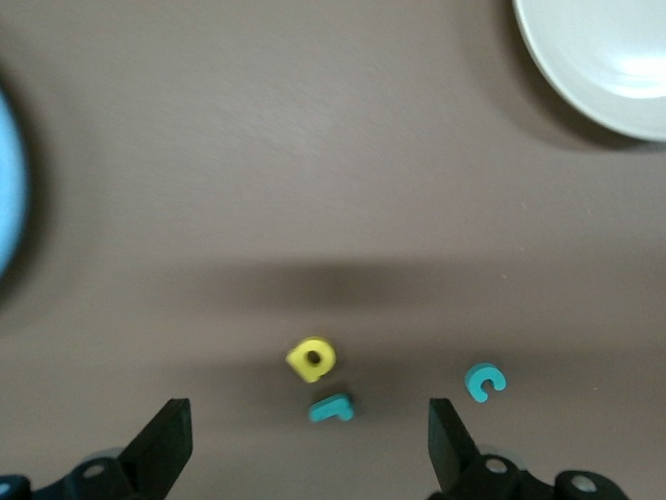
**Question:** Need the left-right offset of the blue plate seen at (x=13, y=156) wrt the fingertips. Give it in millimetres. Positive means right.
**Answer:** -158

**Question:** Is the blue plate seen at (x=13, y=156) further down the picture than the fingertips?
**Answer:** no

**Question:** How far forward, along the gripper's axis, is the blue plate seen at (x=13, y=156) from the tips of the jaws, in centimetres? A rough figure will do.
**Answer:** 5

